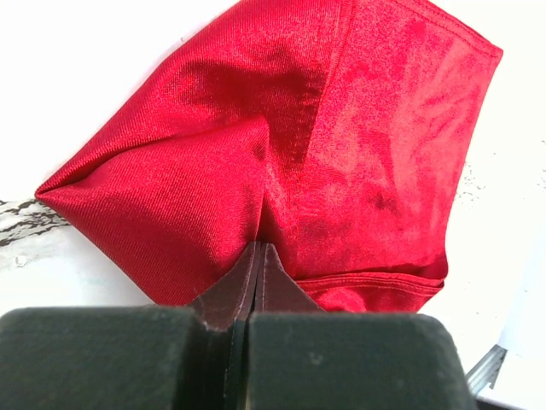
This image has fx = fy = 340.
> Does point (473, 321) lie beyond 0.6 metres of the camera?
no
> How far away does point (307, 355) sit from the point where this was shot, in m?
0.031 metres
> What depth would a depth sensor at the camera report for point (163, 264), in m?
0.119 metres
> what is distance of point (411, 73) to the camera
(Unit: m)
0.183 metres
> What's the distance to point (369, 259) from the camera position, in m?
0.221 metres
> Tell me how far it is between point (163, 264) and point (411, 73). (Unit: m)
0.162 metres
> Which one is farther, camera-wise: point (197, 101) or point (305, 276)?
point (305, 276)
